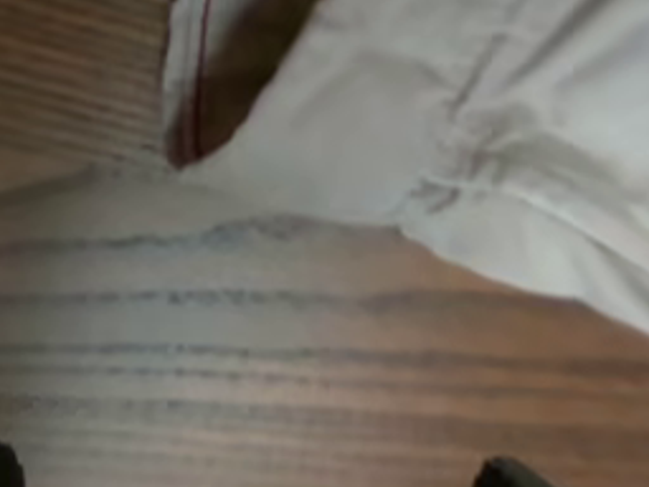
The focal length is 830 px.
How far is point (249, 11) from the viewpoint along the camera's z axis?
0.155 meters

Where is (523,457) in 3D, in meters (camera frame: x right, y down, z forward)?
(0.052, 0.056, 0.225)

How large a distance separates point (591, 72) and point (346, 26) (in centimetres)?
5.2

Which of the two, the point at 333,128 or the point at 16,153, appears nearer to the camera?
the point at 333,128

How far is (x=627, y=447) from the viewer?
0.227 m

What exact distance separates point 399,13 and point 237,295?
0.275 ft

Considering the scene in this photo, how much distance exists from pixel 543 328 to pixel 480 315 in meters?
0.016

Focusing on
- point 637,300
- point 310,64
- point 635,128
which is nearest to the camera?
point 310,64

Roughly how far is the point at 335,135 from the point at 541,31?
42 mm

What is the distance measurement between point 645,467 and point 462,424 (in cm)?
5.4

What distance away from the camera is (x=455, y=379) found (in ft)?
0.689

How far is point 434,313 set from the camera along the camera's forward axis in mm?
200

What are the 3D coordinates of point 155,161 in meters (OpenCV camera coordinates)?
(-0.036, -0.018, 0.174)

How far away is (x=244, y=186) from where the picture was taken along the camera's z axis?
14.6 centimetres

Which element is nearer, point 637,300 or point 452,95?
point 452,95

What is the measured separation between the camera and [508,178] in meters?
0.160

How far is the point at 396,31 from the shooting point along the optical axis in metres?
0.134

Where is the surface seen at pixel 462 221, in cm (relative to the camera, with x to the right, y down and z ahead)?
(2.7, -0.4, 16.5)

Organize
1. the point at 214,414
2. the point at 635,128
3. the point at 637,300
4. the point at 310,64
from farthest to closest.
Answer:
1. the point at 214,414
2. the point at 637,300
3. the point at 635,128
4. the point at 310,64

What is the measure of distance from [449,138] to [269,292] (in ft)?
0.199

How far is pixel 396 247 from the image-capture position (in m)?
0.191

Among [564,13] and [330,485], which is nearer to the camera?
[564,13]

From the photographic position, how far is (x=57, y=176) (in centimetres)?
17.3
